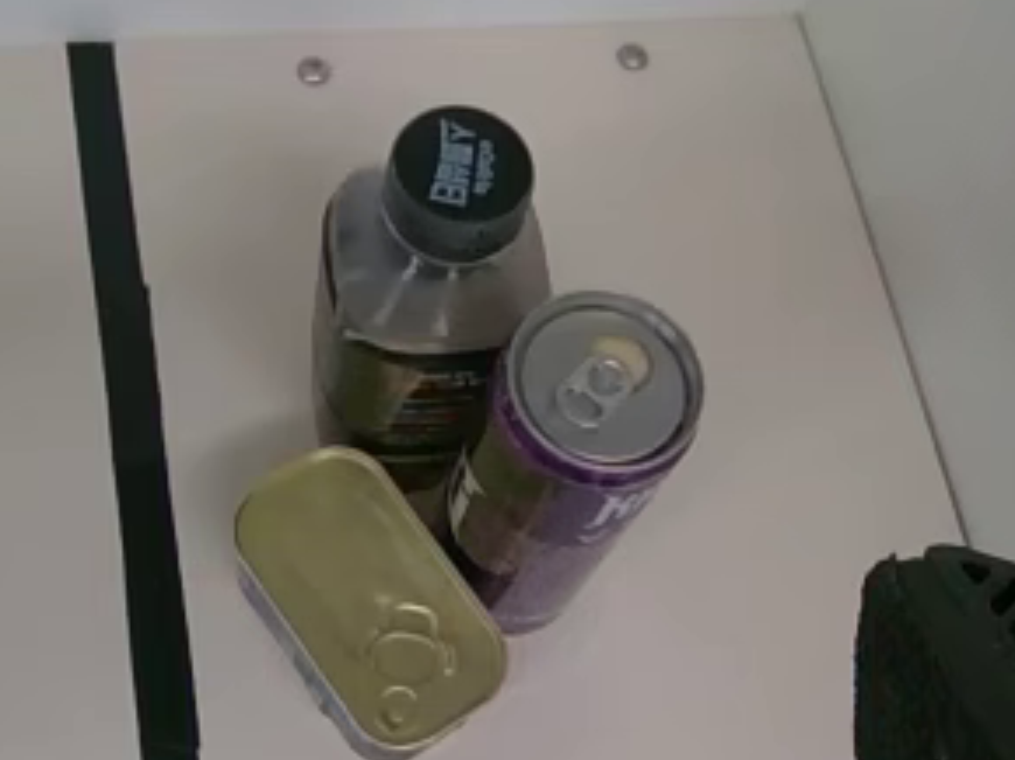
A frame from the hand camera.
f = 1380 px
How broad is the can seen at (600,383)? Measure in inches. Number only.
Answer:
2.0
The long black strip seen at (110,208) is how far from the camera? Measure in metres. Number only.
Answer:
0.532
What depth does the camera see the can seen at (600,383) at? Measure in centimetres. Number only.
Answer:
36.8
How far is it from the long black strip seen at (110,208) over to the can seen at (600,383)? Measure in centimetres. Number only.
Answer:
25.4
